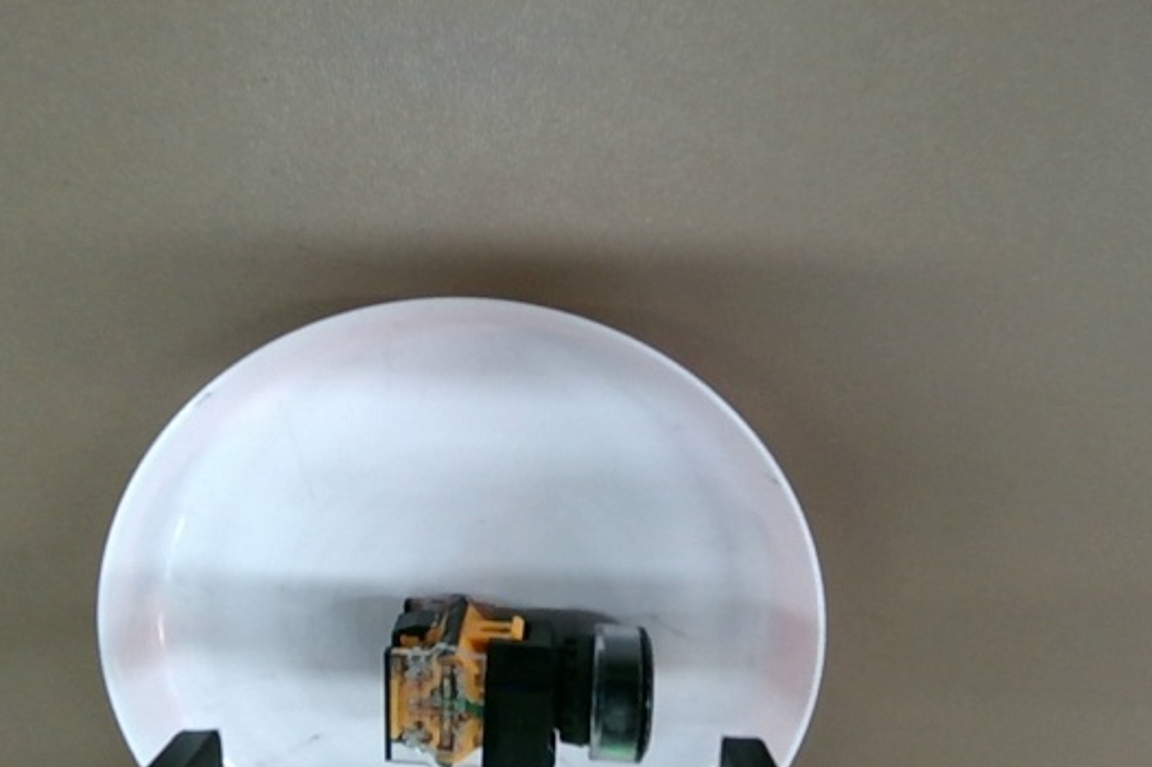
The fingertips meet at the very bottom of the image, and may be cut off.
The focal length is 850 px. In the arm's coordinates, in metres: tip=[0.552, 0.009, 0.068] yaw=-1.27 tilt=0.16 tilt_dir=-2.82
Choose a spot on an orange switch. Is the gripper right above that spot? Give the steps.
Orange switch: pixel (486, 685)
Going straight down, the gripper lands at: (488, 632)
Offset right in the picture ≈ 0.000 m
Offset up in the picture ≈ -0.009 m
Picture right, in the arm's axes = (cos(yaw), sin(yaw)) = (cos(-1.27), sin(-1.27)) = (0.296, -0.955)
Picture up, in the arm's axes = (-sin(yaw), cos(yaw)) = (0.955, 0.296)
Move = offset right × picture right + offset up × picture up = 0.000 × (0.296, -0.955) + (-0.009) × (0.955, 0.296) = (-0.009, -0.003) m
New position = tip + move = (0.552, 0.009) + (-0.009, -0.003) = (0.543, 0.006) m
Distance to move = √((-0.009)² + (-0.003)²) = 0.009 m
Lined up (within 0.02 m)? 0.009 < 0.02, so yes
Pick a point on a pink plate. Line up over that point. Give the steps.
Pink plate: pixel (464, 470)
Going straight down, the gripper lands at: (488, 632)
Offset right in the picture ≈ -0.005 m
Offset up in the picture ≈ 0.037 m
Picture right, in the arm's axes = (cos(yaw), sin(yaw)) = (cos(-1.27), sin(-1.27)) = (0.296, -0.955)
Picture up, in the arm's axes = (-sin(yaw), cos(yaw)) = (0.955, 0.296)
Move = offset right × picture right + offset up × picture up = -0.005 × (0.296, -0.955) + 0.037 × (0.955, 0.296) = (0.034, 0.016) m
New position = tip + move = (0.552, 0.009) + (0.034, 0.016) = (0.586, 0.025) m
Distance to move = √(0.034² + 0.016²) = 0.038 m
Lined up already (within 0.02 m)? 0.038 ≥ 0.02, so no
